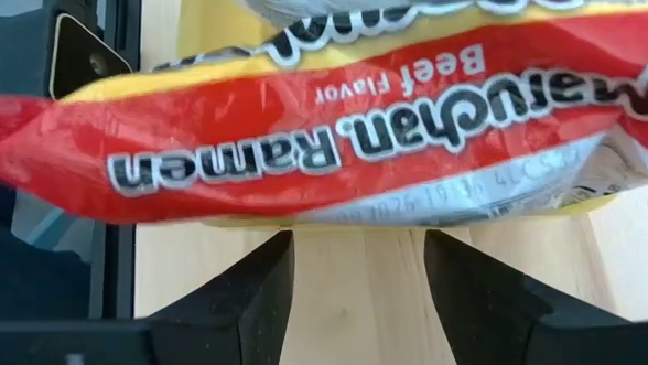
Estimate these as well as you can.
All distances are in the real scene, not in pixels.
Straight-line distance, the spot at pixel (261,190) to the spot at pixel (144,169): 0.9 in.
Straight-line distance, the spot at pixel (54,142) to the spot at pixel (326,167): 2.0 in.
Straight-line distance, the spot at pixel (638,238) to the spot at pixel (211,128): 6.8 in.
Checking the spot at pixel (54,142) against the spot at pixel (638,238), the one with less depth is the spot at pixel (54,142).
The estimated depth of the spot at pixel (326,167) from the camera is 2.6 in.
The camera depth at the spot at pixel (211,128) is 2.6 in.
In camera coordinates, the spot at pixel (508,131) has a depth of 2.5 in.
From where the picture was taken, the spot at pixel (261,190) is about 2.6 in away.
